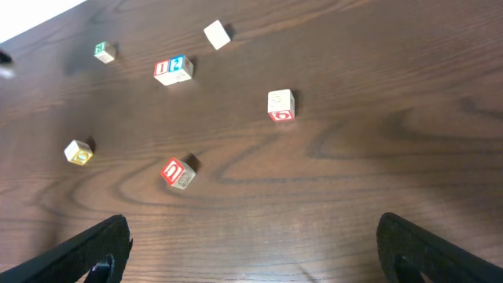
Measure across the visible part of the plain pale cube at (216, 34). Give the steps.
Actual size ~ 3.9 cm
Opposite edges: (210, 24), (223, 44)
Size in pixels = sqrt((223 - 210)**2 + (44 - 24)**2) = 24 px
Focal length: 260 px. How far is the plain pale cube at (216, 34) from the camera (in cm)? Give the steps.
Distance = focal length * actual size / size in pixels = 260 * 3.9 / 24 = 42.2 cm
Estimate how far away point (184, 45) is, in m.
0.484
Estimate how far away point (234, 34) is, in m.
0.445
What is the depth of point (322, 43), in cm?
37.1
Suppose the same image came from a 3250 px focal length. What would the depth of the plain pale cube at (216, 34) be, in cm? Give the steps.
Distance = focal length * actual size / size in pixels = 3250 * 3.9 / 24 = 528.1 cm
